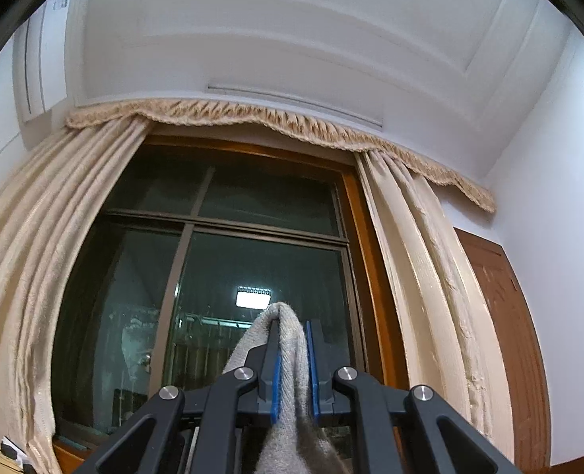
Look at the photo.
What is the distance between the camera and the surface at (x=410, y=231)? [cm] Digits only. 89.7
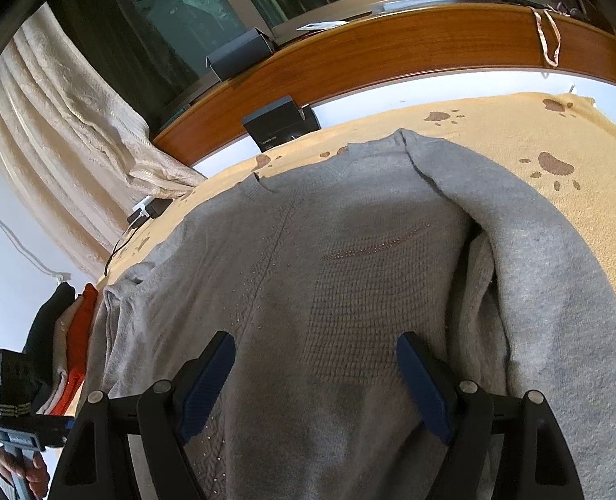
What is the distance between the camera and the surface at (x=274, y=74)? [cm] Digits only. 34.9
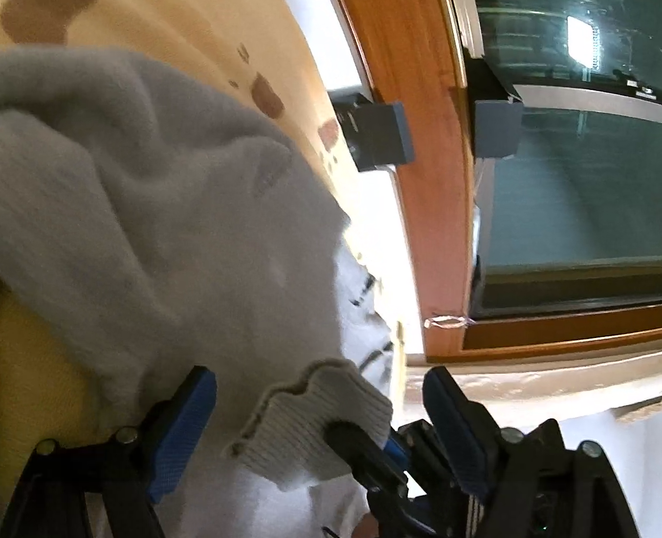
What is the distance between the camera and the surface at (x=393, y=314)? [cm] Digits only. 63.1
